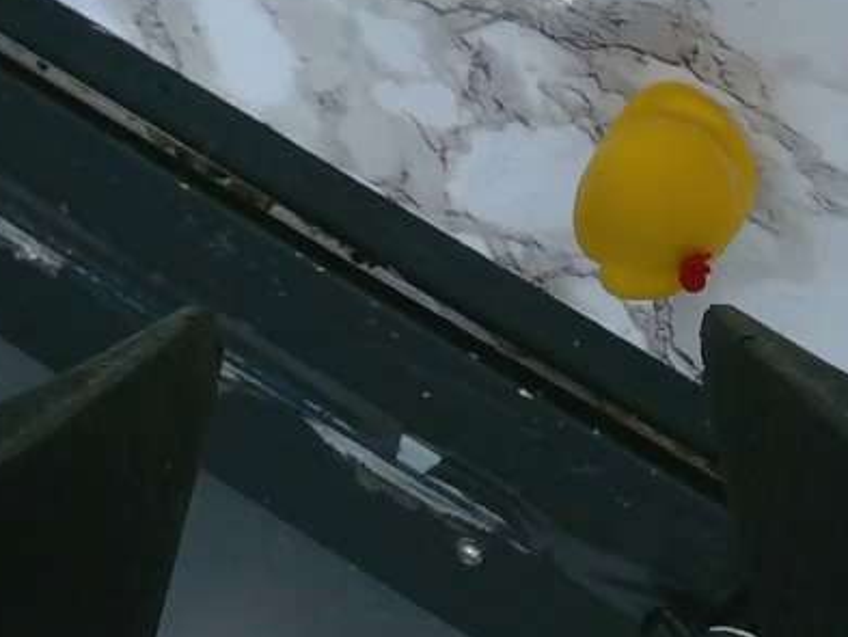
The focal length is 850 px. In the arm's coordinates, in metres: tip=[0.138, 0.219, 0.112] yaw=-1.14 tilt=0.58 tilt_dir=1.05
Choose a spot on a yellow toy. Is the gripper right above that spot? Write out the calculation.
Yellow toy: at (669, 182)
Going straight down, the gripper lands at: (598, 147)
Gap right in the picture ≈ 0.028 m
Gap up in the picture ≈ 0.010 m (measured in the arm's xy plane; from this camera angle, the point appears below the landing spot)
Picture right, in the arm's axes = (cos(yaw), sin(yaw)) = (cos(-1.14), sin(-1.14)) = (0.418, -0.909)
Picture up, in the arm's axes = (-sin(yaw), cos(yaw)) = (0.909, 0.418)
Move = gap right × picture right + gap up × picture up = 0.028 × (0.418, -0.909) + 0.010 × (0.909, 0.418) = (0.021, -0.021) m
Target = tip + move = (0.138, 0.219) + (0.021, -0.021) = (0.159, 0.198) m
Length of the move = √(0.021² + (-0.021)²) = 0.030 m
Lined up (within 0.02 m)? 0.030 ≥ 0.02, so no
